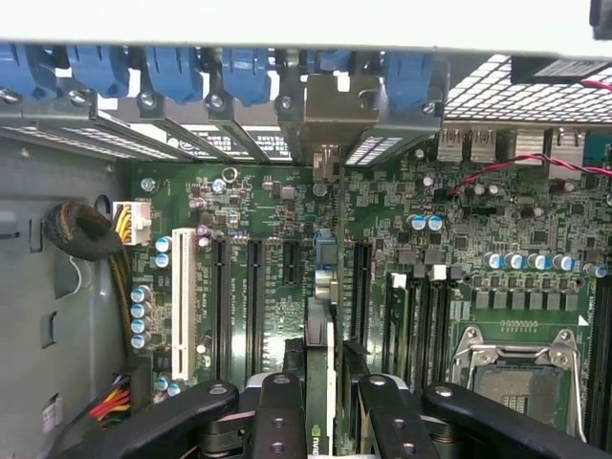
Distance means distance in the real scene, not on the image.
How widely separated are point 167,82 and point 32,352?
0.132 metres

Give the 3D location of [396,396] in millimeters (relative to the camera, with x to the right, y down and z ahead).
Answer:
(23, 42, 96)

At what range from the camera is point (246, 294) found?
0.221 meters

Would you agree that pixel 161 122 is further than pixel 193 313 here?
No

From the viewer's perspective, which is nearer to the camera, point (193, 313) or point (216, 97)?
point (216, 97)

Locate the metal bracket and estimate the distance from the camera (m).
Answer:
[335, 104], 0.106 m

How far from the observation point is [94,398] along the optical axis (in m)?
0.198

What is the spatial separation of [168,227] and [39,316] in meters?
0.079

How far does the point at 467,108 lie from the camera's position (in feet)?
0.526

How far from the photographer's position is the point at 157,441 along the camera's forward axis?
3.12 inches

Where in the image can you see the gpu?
(329,325)

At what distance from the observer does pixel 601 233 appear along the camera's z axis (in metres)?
0.217

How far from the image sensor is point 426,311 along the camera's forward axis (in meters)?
0.220

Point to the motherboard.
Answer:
[239, 190]

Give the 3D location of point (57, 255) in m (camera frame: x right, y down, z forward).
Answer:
(-0.111, 0.010, 0.168)

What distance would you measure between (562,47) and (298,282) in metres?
0.173

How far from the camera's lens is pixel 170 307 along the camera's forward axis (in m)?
0.221

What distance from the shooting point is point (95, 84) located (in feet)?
0.322

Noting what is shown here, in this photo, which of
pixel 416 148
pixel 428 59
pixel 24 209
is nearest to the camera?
pixel 428 59

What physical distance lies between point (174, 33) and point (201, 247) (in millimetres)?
157
